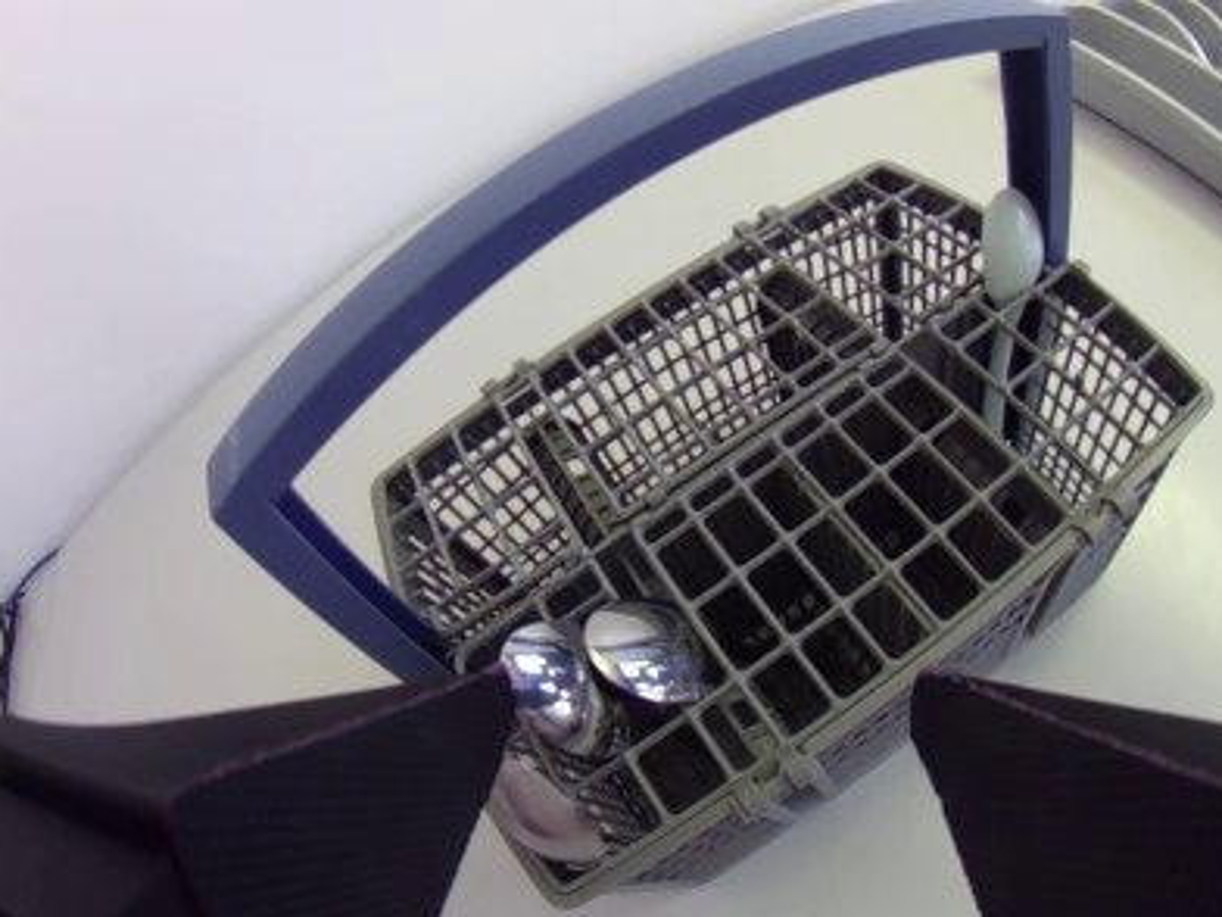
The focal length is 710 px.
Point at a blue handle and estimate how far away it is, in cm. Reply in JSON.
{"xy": [861, 45], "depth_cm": 10.5}
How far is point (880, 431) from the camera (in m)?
0.181
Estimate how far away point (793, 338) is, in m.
0.212
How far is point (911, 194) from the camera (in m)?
0.220
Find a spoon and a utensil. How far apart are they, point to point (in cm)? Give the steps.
Spoon: pixel (1014, 244), depth ~ 17.6 cm
Utensil: pixel (640, 644), depth ~ 15.9 cm
Difference across the image ~ 14.6 cm
Depth difference = 17.6 - 15.9 = 1.7 cm
Total distance = sqrt(difference across the image**2 + depth difference**2) = sqrt(14.6**2 + 1.7**2) = 14.7 cm
